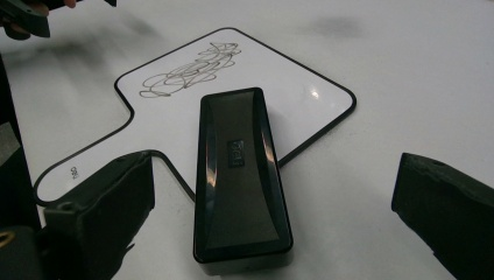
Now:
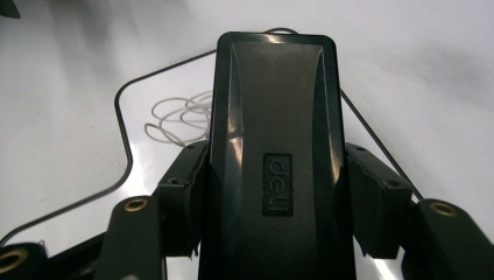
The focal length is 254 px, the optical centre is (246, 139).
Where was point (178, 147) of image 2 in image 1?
[166, 97]
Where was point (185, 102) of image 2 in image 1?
[166, 75]
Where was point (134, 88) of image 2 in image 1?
[127, 76]
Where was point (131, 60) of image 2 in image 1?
[121, 65]
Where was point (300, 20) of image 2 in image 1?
[235, 23]
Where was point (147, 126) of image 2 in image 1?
[141, 92]
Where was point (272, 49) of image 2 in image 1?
moved
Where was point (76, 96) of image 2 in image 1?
[82, 92]
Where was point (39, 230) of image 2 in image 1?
[68, 163]
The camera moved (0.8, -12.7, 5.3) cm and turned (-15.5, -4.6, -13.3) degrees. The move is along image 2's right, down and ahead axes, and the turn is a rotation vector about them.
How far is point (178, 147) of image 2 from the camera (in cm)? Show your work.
Match in image 1: (166, 97)
Lens distortion: small
Without the rotation = (166, 97) rotated by (15.5, 4.6, 13.3) degrees = (202, 7)
Parallax in y = 7 - 147 = -140 px
Pixels from centre = 7 - 139 = -132 px
Depth = (focal length * move down - pixels from centre * move ahead) / parallax = (254 * (-12.7) - (-132) * 5.3) / (-140) = (-3225.8 - (-699.6)) / (-140) = -2526.2 / (-140) = 18.0 cm
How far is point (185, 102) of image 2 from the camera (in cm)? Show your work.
Match in image 1: (166, 75)
Lens distortion: small
Without the rotation = (166, 75) rotated by (15.5, 4.6, 13.3) degrees = (206, -20)
Parallax in y = -20 - 102 = -122 px
Pixels from centre = -20 - 139 = -159 px
Depth = (focal length * move down - pixels from centre * move ahead) / parallax = (254 * (-12.7) - (-159) * 5.3) / (-122) = (-3225.8 - (-842.7)) / (-122) = -2383.1 / (-122) = 19.5 cm
